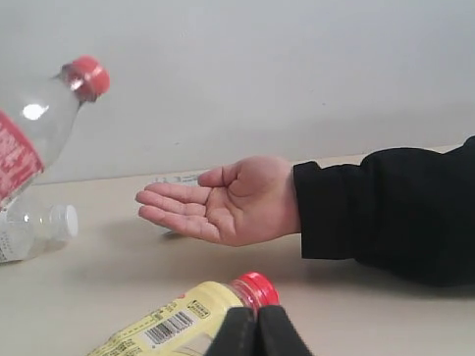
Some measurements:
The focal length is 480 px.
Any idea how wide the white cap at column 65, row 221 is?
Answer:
about 30 mm
